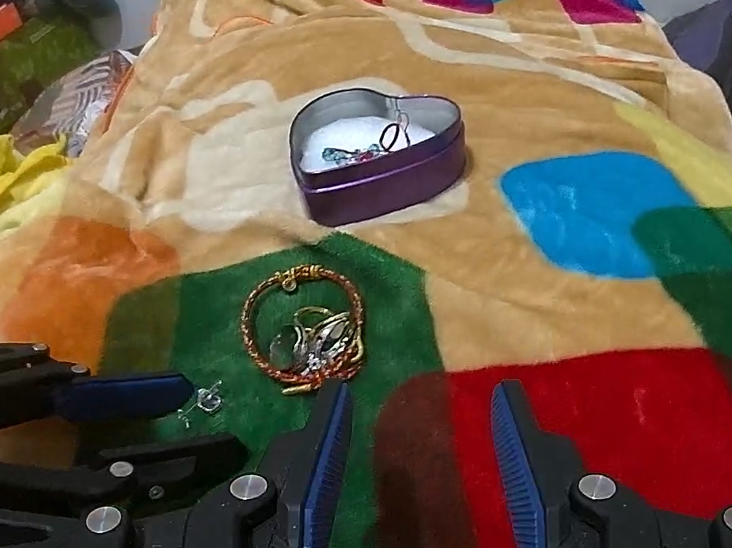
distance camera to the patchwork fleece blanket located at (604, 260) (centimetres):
20.6
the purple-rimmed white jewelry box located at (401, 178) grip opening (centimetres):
9.3
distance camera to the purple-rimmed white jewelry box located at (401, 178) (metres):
0.243
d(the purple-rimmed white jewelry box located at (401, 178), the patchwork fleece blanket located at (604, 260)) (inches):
4.2
